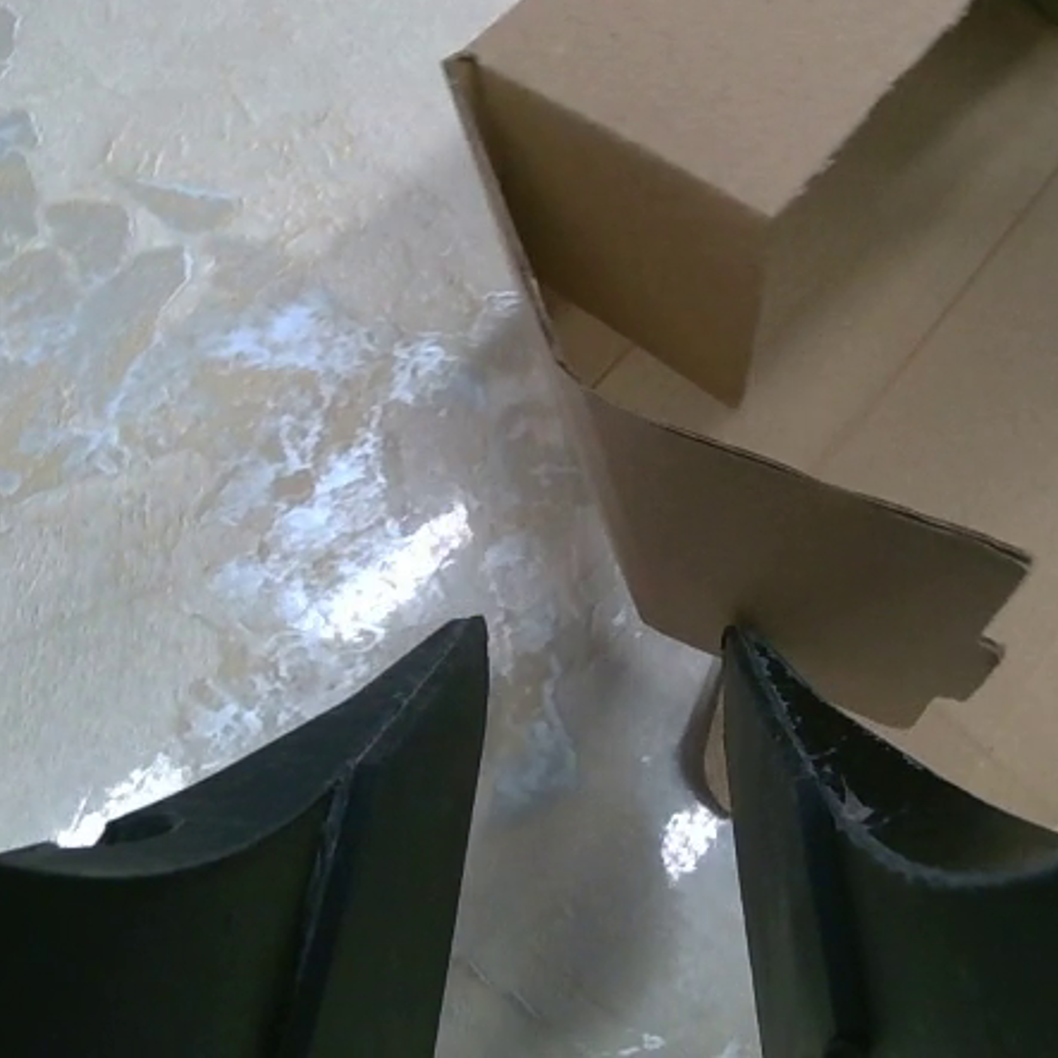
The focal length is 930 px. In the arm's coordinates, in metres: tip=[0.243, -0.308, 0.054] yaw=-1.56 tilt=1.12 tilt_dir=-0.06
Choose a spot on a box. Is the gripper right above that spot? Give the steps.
Box: at (892, 280)
Where the gripper would land: (578, 669)
Error right in the image ≈ 0.073 m
Error up in the image ≈ 0.093 m
Image right, in the arm's axes = (cos(yaw), sin(yaw)) = (cos(-1.56), sin(-1.56)) = (0.011, -1.000)
Image up, in the arm's axes = (-sin(yaw), cos(yaw)) = (1.000, 0.011)
Move = error right * image right + error up * image up = 0.073 * (0.011, -1.000) + 0.093 * (1.000, 0.011) = (0.094, -0.072) m
Goal = tip + move = (0.243, -0.308) + (0.094, -0.072) = (0.337, -0.380) m
Length of the move = sqrt(0.094^2 + (-0.072)^2) = 0.118 m
Lined up (within 0.02 m)? 0.118 >= 0.02, so no
